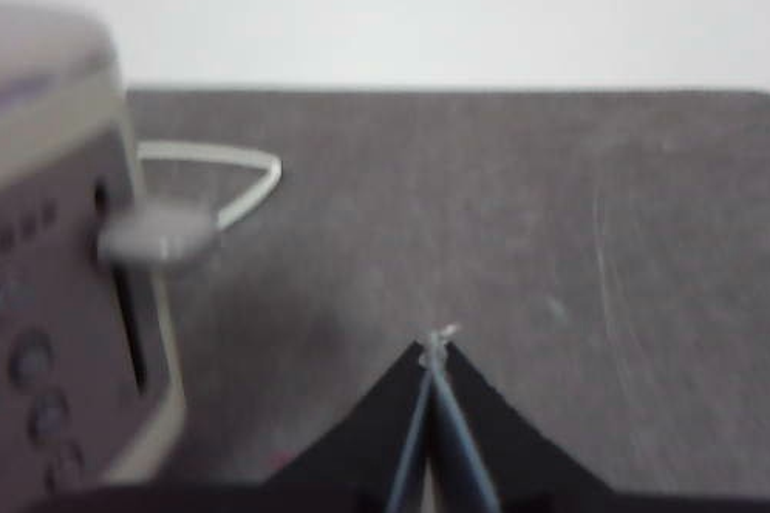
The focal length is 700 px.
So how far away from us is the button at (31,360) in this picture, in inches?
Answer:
about 7.3 in
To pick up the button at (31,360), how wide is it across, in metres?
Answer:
about 0.011 m
